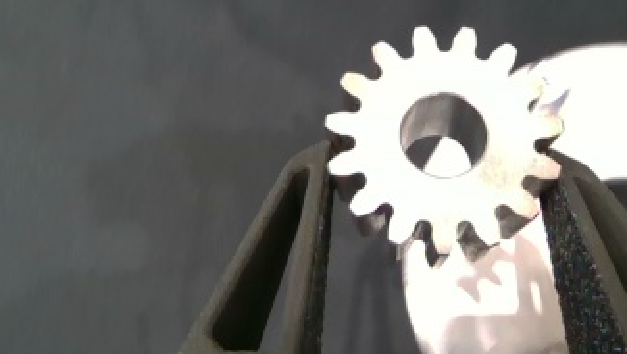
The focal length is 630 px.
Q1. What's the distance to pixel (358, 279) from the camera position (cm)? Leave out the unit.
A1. 19.5

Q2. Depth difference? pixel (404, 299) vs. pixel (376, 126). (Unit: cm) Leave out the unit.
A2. 8.4

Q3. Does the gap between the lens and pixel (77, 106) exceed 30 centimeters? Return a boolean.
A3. false

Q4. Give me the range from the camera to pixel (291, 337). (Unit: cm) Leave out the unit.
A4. 7.7

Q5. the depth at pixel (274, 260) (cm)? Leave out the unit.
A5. 9.6

